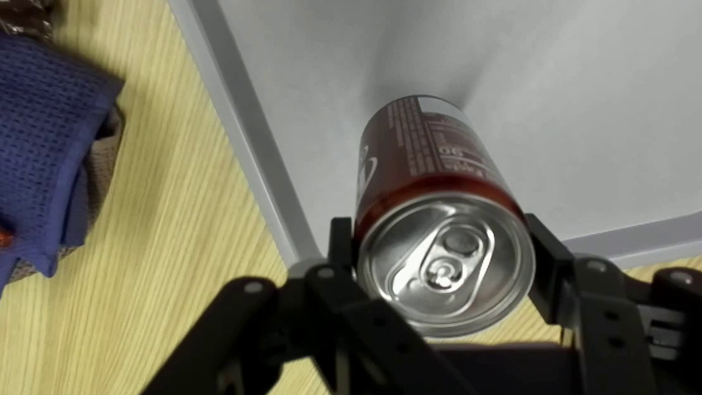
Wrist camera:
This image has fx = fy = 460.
[INFO] range to the spot at (221, 341) (m): 0.10
[INFO] nearest to cam (the dark red soda can located at (433, 153)|the spot at (469, 57)): dark red soda can located at (433, 153)
[INFO] viewer distance to the spot at (40, 0) (m): 0.23
[INFO] the spot at (591, 177) distance from viewpoint (m): 0.27
[INFO] Euclidean distance the dark red soda can located at (433, 153) to the spot at (623, 373) (m): 0.09
[INFO] Euclidean distance the spot at (40, 0) to the spot at (591, 177) (m): 0.31
[INFO] the spot at (90, 177) or the spot at (623, 373) nearer camera: spot at (623, 373)
